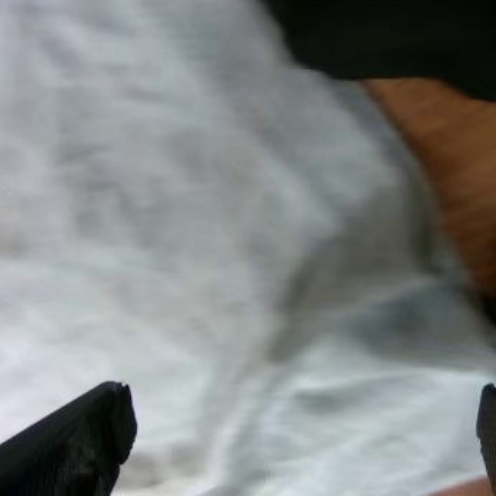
(1) left or right of the jaws: the grey garment at (142, 221)
Solution: left
(2) Would a 1 inch advance of the TCP along its approach vector fall short of the grey garment at (142, 221)?
Solution: yes
